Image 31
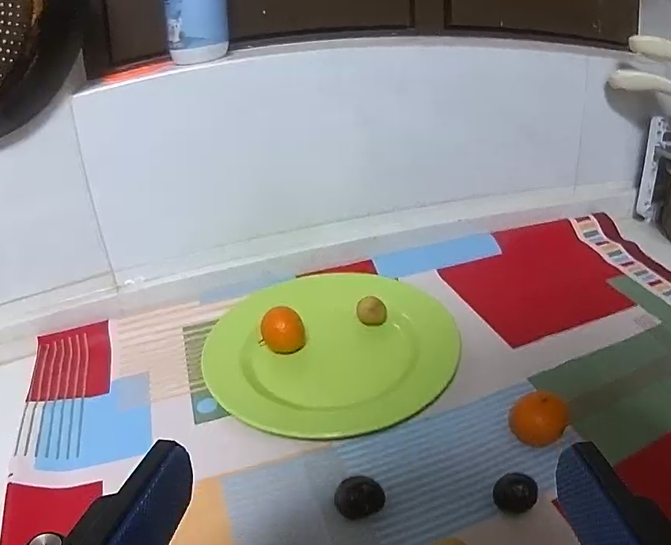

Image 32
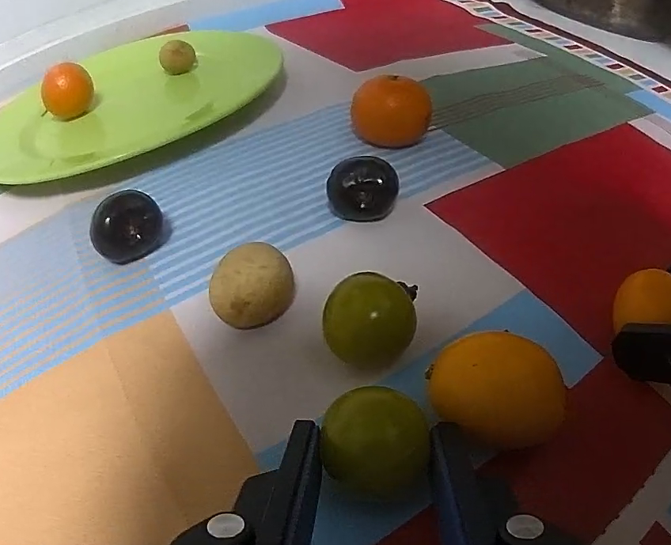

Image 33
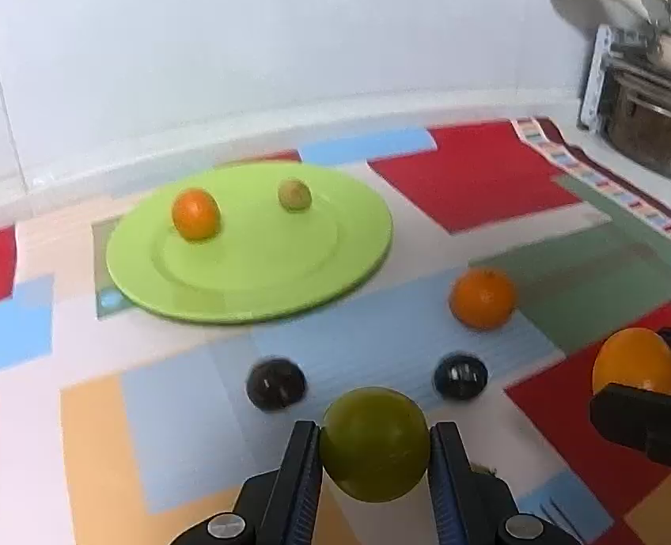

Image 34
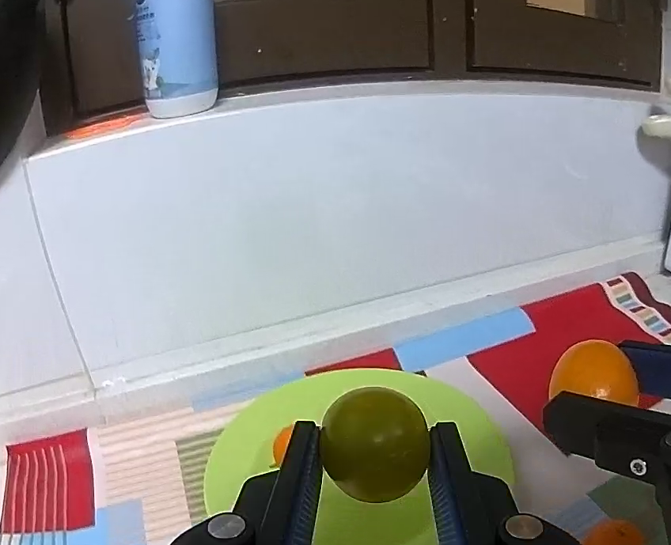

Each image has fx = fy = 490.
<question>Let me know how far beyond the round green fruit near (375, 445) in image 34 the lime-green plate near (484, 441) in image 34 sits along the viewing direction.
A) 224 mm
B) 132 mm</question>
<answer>A</answer>
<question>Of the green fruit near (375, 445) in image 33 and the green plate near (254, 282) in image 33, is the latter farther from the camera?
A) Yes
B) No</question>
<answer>A</answer>
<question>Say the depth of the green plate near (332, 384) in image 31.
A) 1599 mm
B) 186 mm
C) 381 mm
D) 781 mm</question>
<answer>C</answer>
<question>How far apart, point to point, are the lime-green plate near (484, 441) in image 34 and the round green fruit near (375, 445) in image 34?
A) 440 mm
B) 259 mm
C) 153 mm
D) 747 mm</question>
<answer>B</answer>
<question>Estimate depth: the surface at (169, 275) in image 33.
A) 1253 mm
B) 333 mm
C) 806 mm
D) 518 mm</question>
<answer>B</answer>
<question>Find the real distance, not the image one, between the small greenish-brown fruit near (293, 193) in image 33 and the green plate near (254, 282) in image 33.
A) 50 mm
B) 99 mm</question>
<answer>B</answer>
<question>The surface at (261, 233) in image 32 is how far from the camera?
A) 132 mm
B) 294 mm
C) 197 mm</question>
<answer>C</answer>
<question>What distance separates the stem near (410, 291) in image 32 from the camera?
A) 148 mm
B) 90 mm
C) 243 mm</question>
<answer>A</answer>
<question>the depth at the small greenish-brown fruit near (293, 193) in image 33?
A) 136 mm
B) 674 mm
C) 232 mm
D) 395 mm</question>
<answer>D</answer>
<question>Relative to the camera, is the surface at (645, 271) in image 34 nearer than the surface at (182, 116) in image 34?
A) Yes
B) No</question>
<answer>B</answer>
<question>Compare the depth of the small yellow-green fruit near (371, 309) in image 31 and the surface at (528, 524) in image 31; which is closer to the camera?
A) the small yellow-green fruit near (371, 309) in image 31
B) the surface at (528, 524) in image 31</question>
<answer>B</answer>
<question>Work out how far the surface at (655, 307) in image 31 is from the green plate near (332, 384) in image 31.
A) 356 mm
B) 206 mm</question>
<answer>A</answer>
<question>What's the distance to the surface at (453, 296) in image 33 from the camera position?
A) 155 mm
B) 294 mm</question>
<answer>B</answer>
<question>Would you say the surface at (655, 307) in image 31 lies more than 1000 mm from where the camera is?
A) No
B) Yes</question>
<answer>A</answer>
